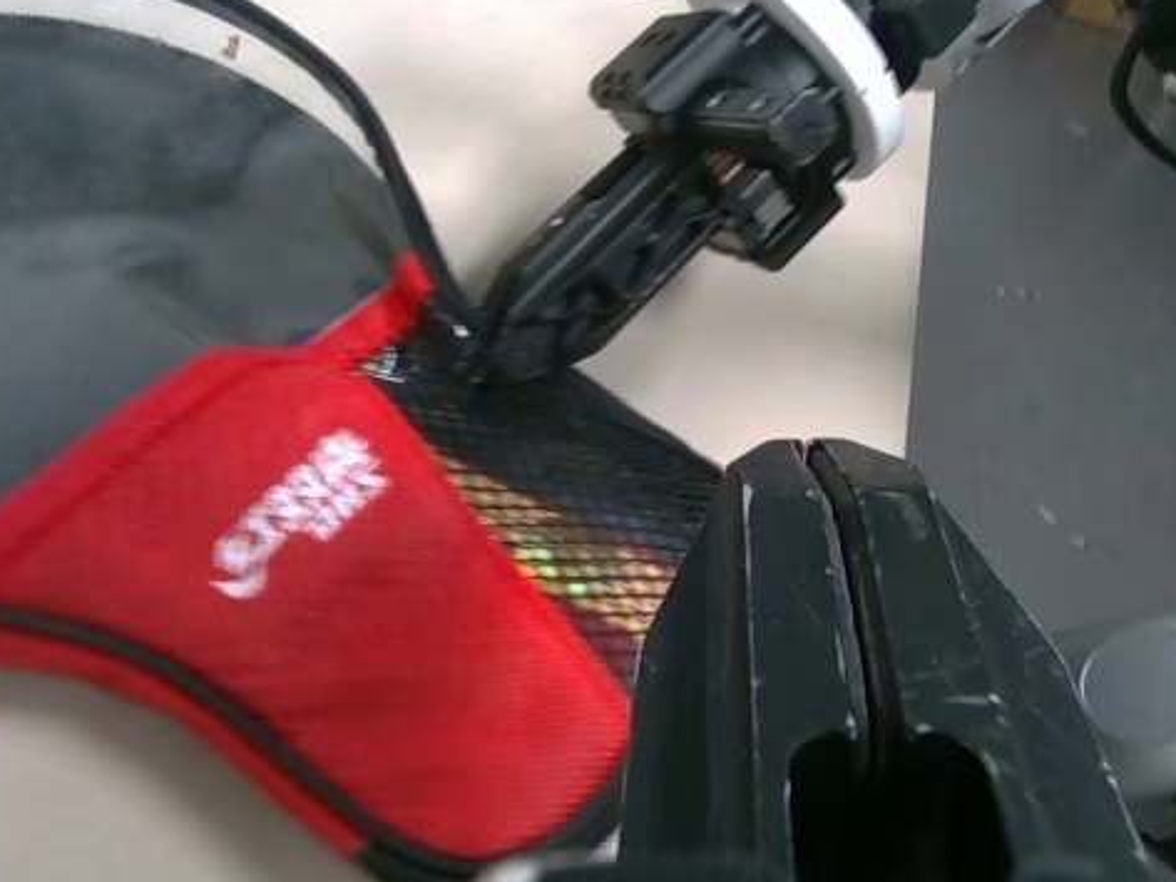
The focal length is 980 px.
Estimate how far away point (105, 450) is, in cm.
20.7
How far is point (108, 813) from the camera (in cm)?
17.5
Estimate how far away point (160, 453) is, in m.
0.21
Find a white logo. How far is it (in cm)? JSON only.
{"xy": [324, 490], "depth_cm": 21.5}
